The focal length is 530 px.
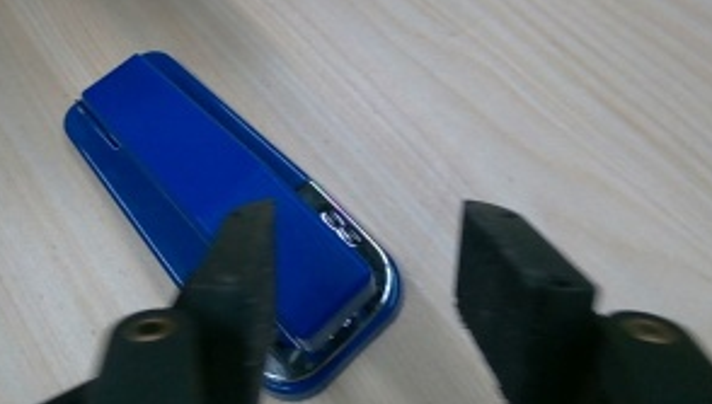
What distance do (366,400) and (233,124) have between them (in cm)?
10.4

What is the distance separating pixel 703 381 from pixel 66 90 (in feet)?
0.72

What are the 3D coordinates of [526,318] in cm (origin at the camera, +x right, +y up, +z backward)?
(2.4, -1.6, -7.5)

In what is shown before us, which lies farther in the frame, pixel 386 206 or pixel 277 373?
pixel 386 206

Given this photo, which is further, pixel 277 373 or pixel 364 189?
pixel 364 189

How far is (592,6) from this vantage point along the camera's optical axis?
0.22m

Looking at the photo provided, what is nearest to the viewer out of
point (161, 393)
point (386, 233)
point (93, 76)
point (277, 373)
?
point (161, 393)

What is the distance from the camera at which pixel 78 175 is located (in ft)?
0.62

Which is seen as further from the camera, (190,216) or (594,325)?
(190,216)

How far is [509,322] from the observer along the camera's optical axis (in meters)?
0.08

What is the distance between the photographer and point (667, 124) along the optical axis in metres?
0.20

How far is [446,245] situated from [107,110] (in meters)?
0.12

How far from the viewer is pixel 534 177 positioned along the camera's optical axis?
0.632ft

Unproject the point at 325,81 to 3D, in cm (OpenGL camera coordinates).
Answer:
(-1.2, 4.7, -20.6)

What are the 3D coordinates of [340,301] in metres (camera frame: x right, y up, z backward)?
(-0.005, -0.028, -0.150)

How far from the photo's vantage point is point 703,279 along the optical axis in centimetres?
18.0

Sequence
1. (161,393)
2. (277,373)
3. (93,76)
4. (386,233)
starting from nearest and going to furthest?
(161,393), (277,373), (386,233), (93,76)

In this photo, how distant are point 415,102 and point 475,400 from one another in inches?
4.24

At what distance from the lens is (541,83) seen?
0.21m

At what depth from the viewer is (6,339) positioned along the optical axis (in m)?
0.17

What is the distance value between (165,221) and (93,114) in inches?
1.88

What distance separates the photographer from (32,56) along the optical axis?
0.21m

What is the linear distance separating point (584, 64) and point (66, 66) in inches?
8.12
